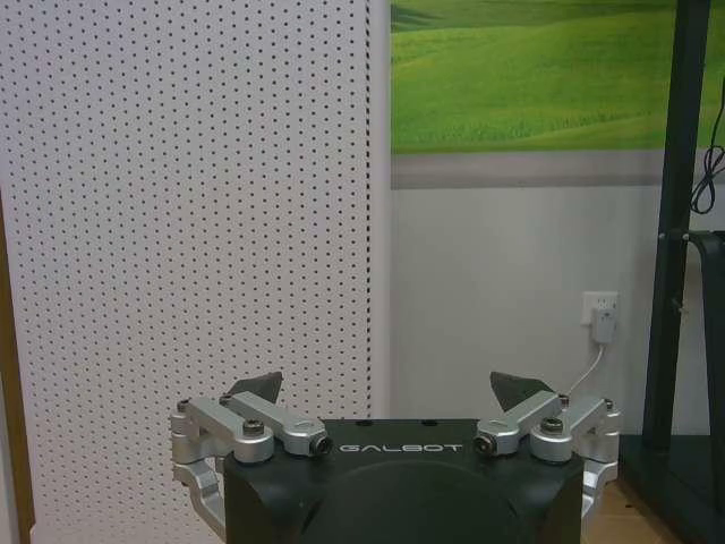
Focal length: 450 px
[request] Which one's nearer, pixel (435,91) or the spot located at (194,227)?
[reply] the spot located at (194,227)
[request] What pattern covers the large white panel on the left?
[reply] It is covered with rows of small dark holes.
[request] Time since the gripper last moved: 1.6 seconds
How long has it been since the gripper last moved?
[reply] It has been 1.6 seconds since the gripper last moved.
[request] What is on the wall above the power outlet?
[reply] A picture of a green grassy landscape is on the wall above the outlet.
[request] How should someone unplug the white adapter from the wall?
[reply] Grip the body of the adapter and pull it straight out, rather than tugging on its cord.
